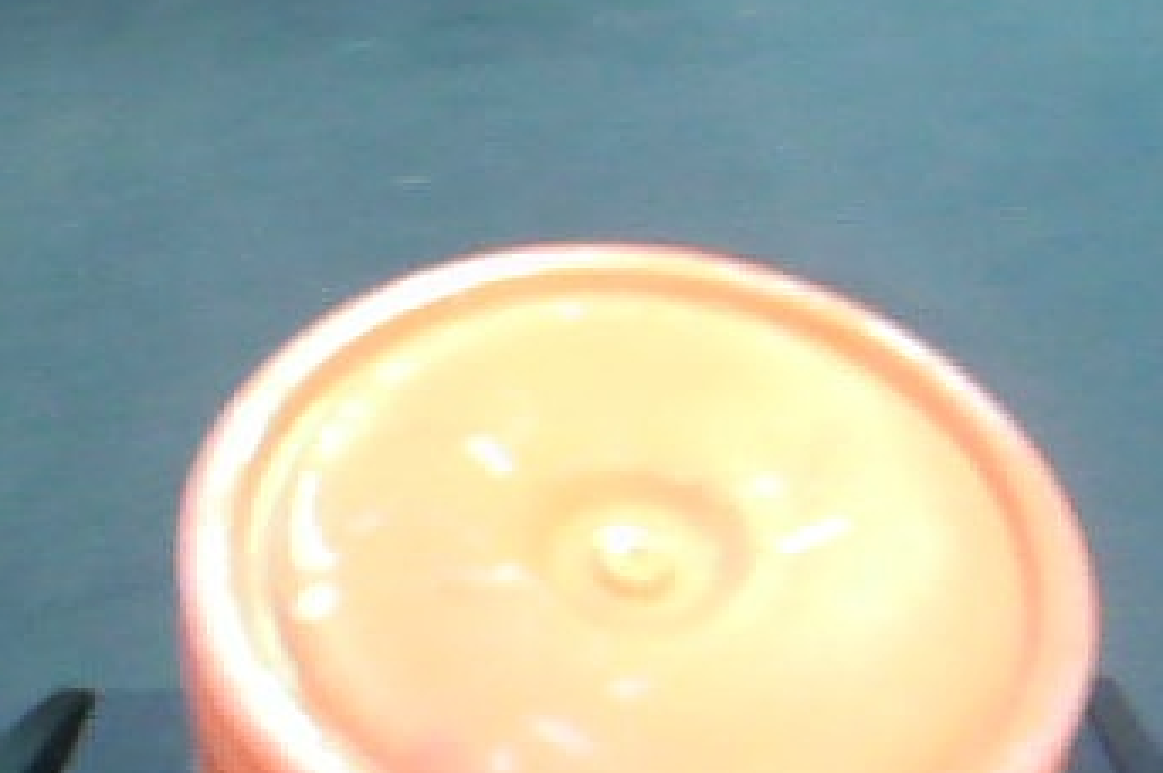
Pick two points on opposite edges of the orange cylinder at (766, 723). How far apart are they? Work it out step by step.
Real span: about 4.5 cm
Edge pixels: (194, 723), (1079, 723)
Span in pixels = 1079 - 194 = 885 px
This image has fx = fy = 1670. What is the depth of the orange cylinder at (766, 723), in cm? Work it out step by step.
Depth = focal length * real span / span in pixels = 1670 * 4.5 / 885 = 8.5 cm
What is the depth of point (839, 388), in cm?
10.3
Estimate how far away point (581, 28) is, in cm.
81.9
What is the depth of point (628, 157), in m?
0.74
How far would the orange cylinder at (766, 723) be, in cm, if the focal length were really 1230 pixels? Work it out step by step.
Depth = focal length * real span / span in pixels = 1230 * 4.5 / 885 = 6.3 cm
